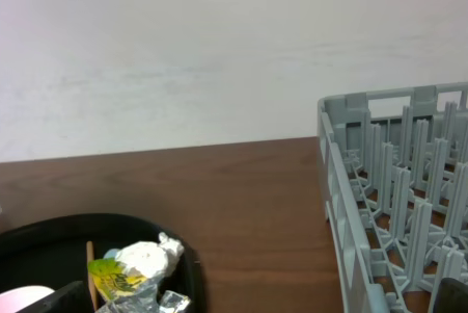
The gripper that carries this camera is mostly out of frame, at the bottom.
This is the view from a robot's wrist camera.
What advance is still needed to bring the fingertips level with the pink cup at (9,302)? ~9.9 cm.
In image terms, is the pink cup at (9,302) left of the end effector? Yes.
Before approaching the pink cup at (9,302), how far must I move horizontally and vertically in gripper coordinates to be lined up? 17.2 cm left, 9.4 cm down.
